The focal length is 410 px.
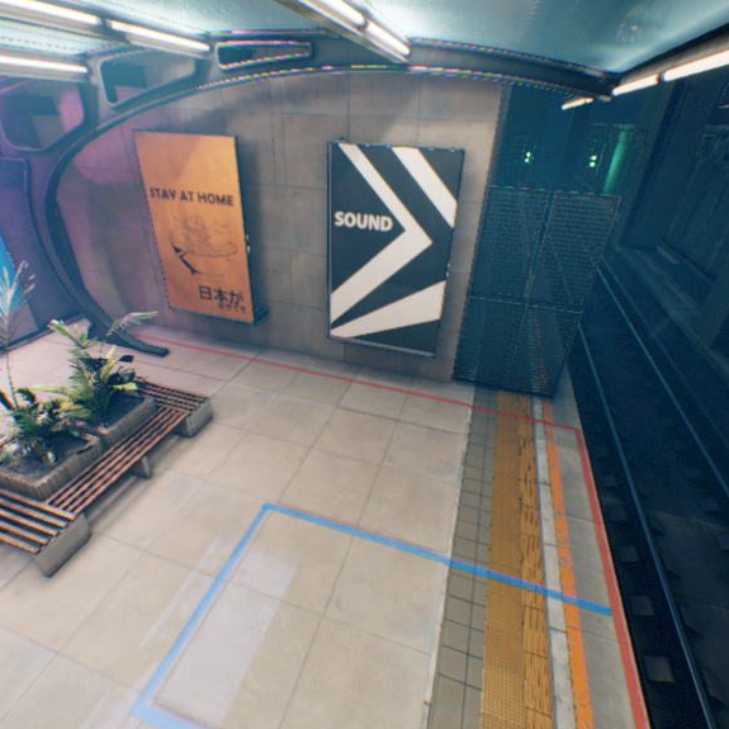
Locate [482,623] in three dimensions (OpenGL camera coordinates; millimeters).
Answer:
(1646, -3606, -5760)

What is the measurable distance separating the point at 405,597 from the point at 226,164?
9.02 meters

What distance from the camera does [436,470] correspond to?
8.11 m

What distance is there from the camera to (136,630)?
5461mm

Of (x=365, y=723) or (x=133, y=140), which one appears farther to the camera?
(x=133, y=140)

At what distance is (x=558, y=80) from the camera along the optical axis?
5924 mm

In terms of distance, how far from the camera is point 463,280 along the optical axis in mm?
9342

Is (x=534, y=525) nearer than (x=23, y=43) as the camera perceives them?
Yes

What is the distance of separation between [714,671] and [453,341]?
23.8 ft

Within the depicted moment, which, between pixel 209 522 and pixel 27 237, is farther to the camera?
pixel 27 237

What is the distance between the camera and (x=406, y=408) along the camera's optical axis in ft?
32.1

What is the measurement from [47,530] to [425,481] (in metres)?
6.12

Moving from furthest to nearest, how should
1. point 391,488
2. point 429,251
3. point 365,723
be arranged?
1. point 429,251
2. point 391,488
3. point 365,723

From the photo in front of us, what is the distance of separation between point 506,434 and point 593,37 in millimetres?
60243

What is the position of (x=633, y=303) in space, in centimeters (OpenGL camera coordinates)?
(1247, 283, -1885)

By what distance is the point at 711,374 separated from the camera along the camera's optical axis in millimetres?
12686

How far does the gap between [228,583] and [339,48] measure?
8574mm

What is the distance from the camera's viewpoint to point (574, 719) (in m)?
4.89

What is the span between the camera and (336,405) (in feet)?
32.1

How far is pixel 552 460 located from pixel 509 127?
5254 centimetres

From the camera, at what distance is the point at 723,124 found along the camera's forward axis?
2059 centimetres

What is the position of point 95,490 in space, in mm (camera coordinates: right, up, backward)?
(-4390, -2049, -6646)

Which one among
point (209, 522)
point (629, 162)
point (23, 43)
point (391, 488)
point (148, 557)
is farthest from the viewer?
point (629, 162)
